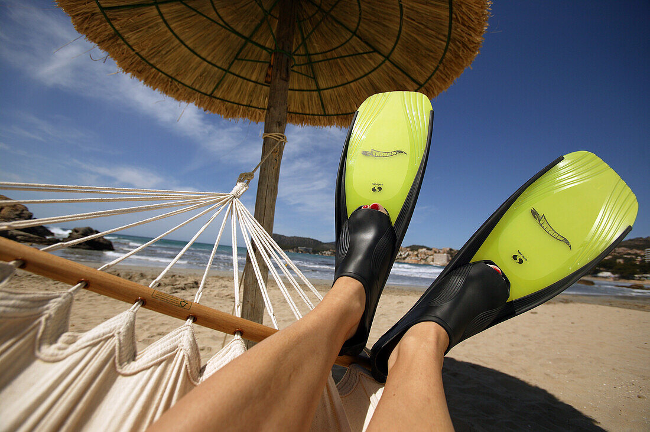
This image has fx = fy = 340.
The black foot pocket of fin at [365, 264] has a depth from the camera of 48.6 cm.
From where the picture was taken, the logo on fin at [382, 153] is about 64.2 cm away.
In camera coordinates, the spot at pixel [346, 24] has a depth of 80.1 cm.
